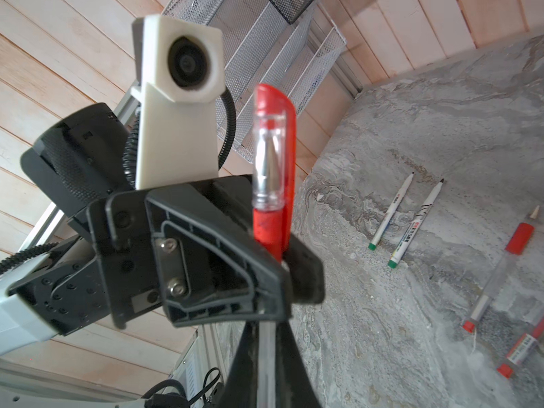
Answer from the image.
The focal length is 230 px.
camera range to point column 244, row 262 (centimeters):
7.5
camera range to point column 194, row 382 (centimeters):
52.8
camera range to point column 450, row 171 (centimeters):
32.3
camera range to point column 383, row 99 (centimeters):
53.3
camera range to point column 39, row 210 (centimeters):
46.6
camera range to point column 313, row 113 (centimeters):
65.8
